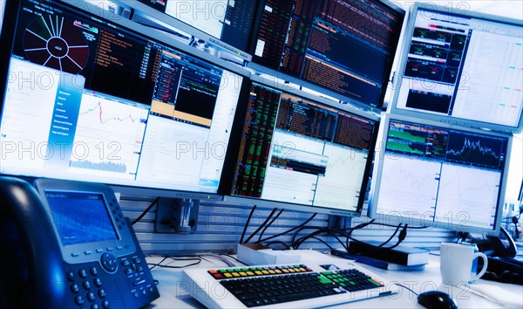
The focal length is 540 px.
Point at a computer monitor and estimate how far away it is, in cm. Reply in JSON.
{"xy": [300, 152], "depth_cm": 138.4}
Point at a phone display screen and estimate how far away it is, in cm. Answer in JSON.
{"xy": [80, 217], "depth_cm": 89.0}
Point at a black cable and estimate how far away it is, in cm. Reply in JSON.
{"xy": [290, 230], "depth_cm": 154.4}
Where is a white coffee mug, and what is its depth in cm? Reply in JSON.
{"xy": [459, 264], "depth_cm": 131.8}
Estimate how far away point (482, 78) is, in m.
1.59
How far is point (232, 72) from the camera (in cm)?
120.7
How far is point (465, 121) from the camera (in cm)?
160.2
